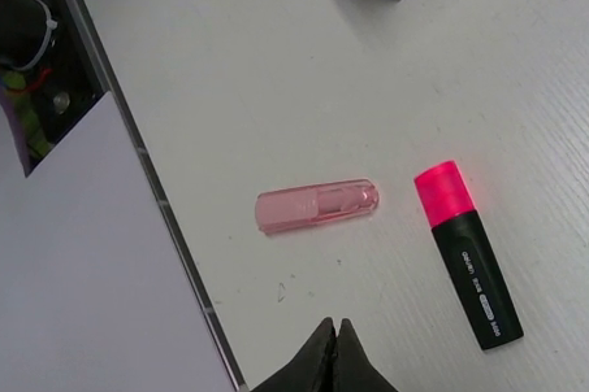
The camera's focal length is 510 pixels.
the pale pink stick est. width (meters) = 0.027
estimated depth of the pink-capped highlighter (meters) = 0.274
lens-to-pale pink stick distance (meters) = 0.321
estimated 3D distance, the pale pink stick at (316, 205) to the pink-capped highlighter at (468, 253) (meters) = 0.103
